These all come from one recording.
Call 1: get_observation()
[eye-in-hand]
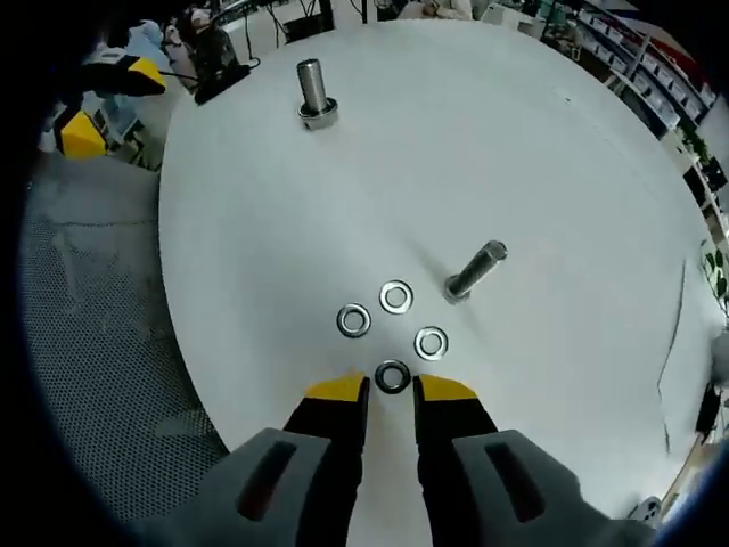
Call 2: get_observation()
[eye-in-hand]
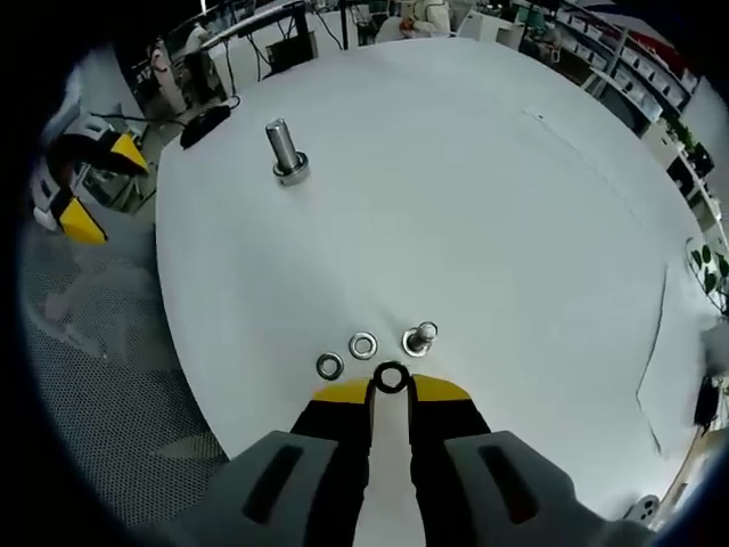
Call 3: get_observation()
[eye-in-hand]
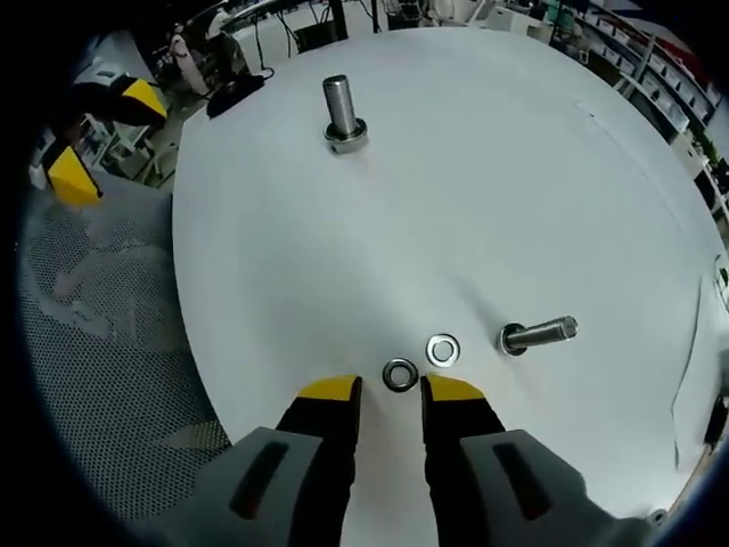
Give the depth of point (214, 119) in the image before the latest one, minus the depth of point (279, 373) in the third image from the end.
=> 0.174 m.
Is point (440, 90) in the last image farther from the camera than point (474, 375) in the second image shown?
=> Yes.
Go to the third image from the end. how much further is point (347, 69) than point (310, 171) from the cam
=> 0.066 m.
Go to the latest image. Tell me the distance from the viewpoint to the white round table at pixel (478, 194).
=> 0.167 m.
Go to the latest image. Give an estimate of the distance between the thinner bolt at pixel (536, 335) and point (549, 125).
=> 0.280 m.
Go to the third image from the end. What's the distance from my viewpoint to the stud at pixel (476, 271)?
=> 0.097 m.
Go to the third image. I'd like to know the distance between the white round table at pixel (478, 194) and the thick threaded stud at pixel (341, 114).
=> 0.123 m.
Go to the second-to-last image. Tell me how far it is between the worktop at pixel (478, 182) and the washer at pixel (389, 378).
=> 0.201 m.
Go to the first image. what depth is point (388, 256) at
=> 0.147 m.
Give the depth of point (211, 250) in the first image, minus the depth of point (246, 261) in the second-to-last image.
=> -0.042 m.
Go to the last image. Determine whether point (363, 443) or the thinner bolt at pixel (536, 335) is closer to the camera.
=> The thinner bolt at pixel (536, 335).
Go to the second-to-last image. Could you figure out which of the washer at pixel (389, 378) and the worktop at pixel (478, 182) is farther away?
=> The worktop.
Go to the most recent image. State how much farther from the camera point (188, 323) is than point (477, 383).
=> 0.024 m.
